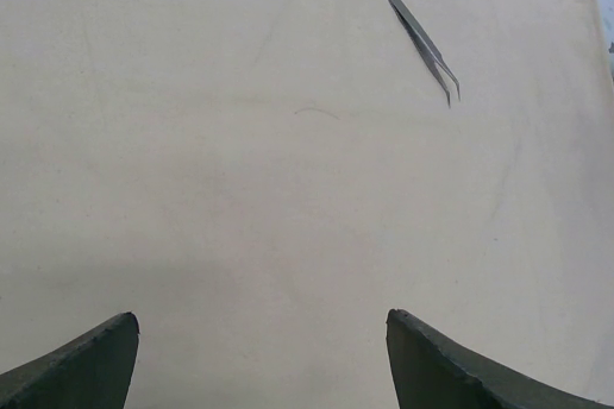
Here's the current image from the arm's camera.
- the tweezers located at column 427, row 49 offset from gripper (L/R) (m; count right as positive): +0.119
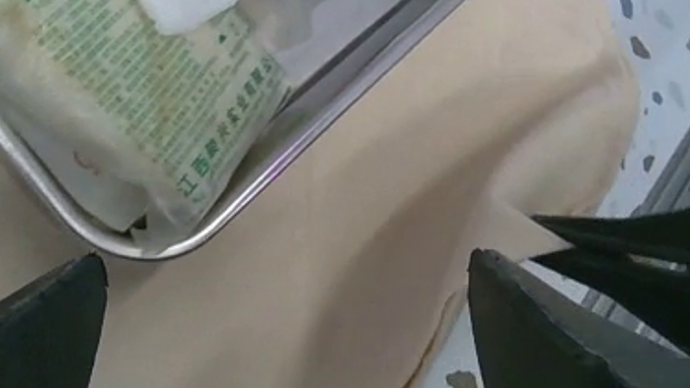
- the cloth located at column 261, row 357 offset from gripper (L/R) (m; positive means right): -0.015
